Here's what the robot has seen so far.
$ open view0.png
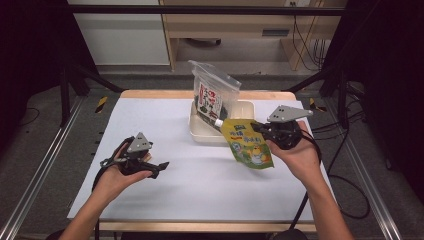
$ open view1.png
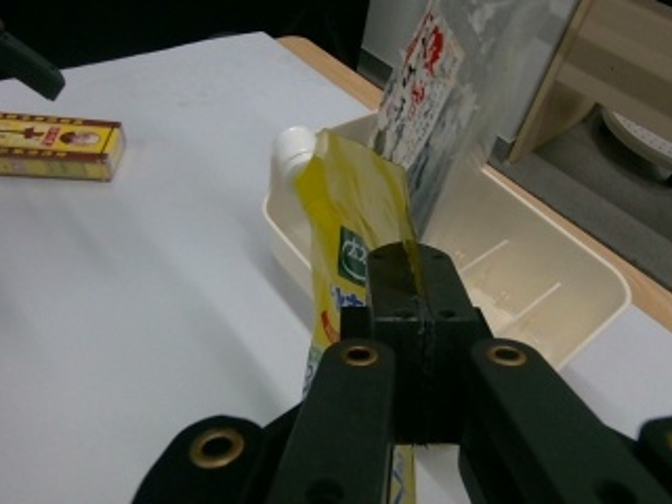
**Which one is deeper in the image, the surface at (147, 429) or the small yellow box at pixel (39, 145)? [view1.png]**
the small yellow box at pixel (39, 145)

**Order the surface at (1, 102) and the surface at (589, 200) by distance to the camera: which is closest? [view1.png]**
the surface at (1, 102)

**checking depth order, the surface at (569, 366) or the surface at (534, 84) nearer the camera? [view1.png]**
the surface at (569, 366)

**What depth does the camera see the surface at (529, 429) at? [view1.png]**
2.1 inches

